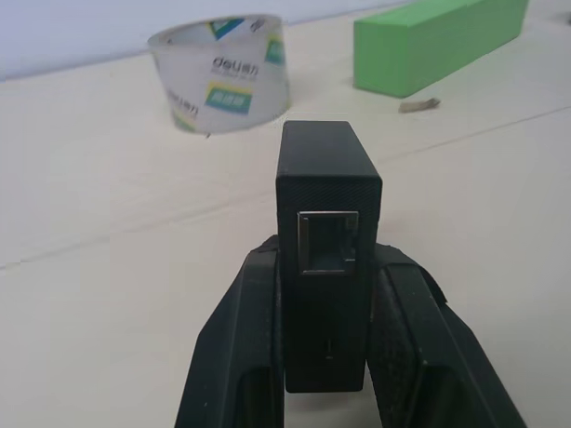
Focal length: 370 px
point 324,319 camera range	7.9 cm.
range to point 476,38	31.5 cm.
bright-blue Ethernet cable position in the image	Not in view.
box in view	Yes.
